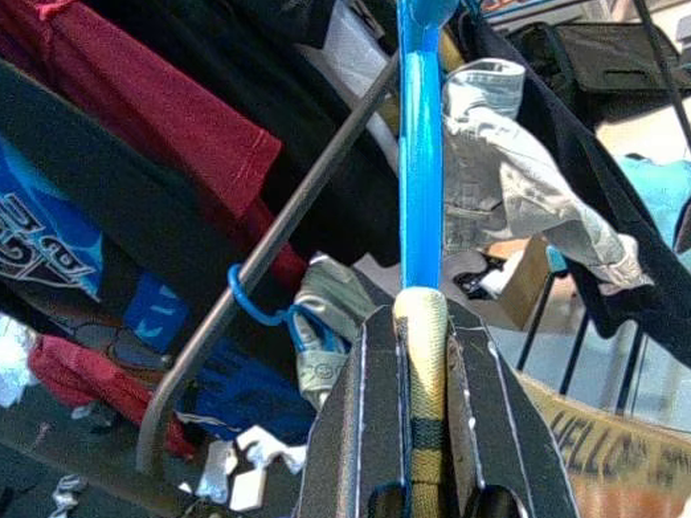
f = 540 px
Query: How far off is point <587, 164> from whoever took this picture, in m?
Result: 0.582
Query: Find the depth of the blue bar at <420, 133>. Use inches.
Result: 4.3
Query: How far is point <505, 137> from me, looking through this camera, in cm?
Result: 51.9
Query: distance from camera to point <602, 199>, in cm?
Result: 59.0
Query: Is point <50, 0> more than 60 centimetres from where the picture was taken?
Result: no
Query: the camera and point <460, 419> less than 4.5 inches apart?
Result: yes
